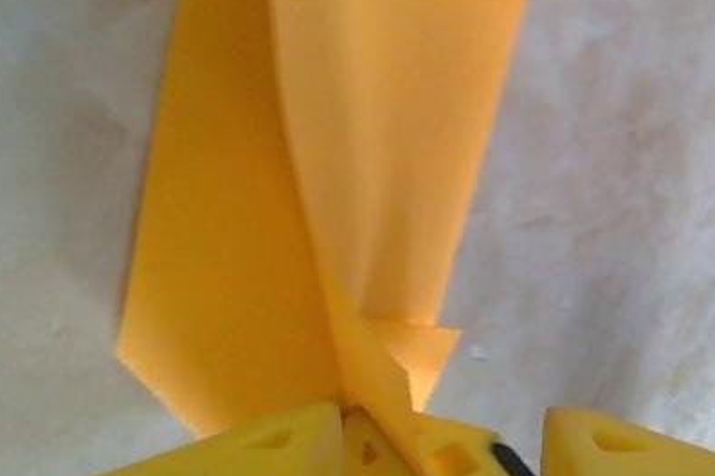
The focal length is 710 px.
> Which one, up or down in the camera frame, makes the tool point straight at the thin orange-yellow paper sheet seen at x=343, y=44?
up
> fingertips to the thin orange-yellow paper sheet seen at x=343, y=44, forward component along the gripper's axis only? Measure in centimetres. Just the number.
8.2
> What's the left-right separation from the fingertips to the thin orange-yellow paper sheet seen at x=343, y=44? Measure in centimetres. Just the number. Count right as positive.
-2.2
